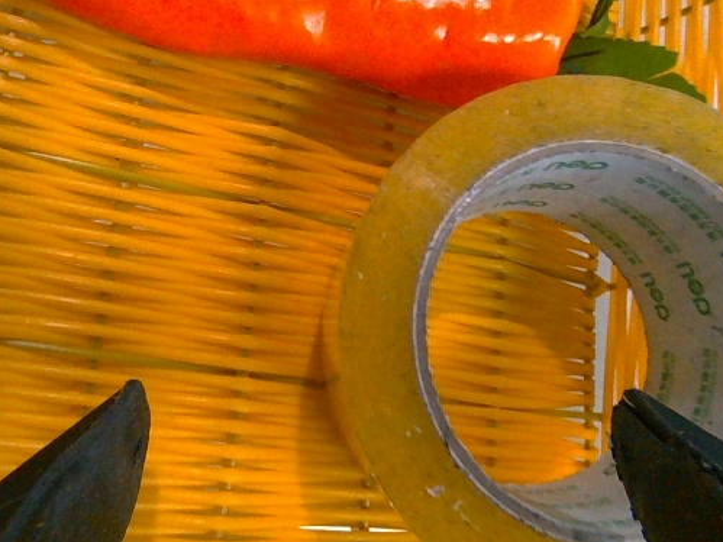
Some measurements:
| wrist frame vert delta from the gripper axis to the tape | 3.0 cm up |
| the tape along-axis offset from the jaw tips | 4.2 cm |
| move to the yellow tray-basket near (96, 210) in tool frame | 6.4 cm left, 1.5 cm up, 5.3 cm forward |
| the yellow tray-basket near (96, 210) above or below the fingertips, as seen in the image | above |
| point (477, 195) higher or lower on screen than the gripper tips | higher |
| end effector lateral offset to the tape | 5.8 cm right |
